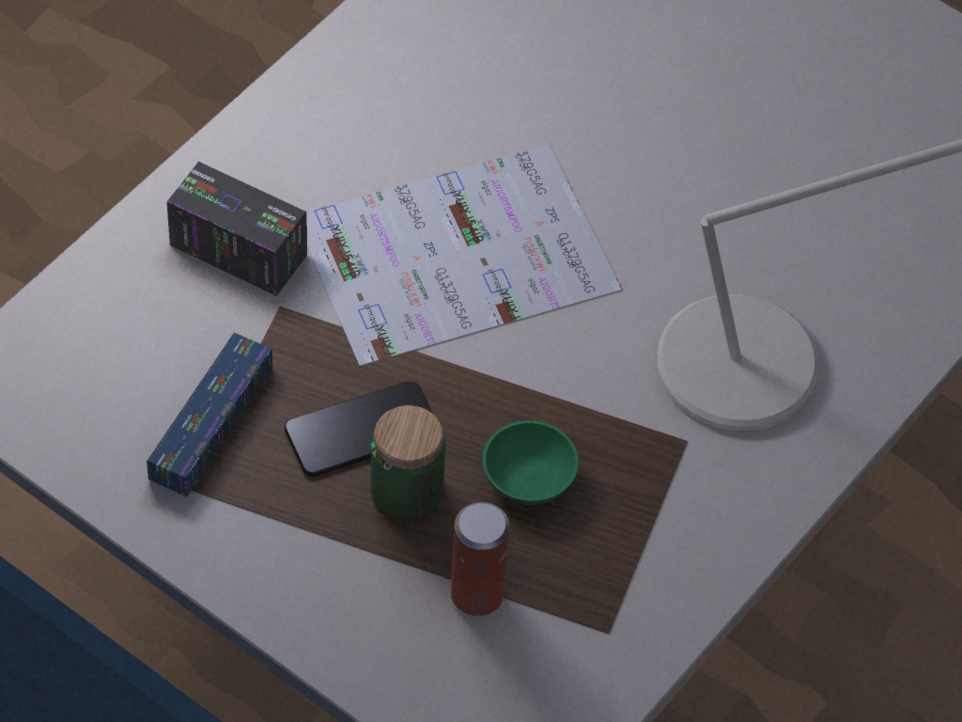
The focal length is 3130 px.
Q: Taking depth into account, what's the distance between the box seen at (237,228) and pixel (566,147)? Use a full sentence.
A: The box seen at (237,228) and pixel (566,147) sit about 0.40 metres from each other.
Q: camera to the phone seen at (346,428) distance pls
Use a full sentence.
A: The distance from the camera to the phone seen at (346,428) is 3.22 metres.
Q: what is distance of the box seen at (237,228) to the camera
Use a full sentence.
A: The range from the camera to the box seen at (237,228) is 3.27 metres.
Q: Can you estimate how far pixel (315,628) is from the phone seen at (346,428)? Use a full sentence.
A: The phone seen at (346,428) and pixel (315,628) are 0.23 metres apart.
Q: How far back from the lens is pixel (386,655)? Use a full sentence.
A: From the viewpoint of this photo, pixel (386,655) is 3.07 metres away.
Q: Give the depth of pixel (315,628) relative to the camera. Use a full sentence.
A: The depth of pixel (315,628) is 3.09 metres.
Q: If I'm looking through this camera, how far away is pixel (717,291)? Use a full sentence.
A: In this image, the depth of pixel (717,291) is roughly 3.16 metres.
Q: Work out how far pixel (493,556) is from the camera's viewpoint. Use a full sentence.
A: Along the camera's viewing axis, pixel (493,556) is 3.01 metres out.
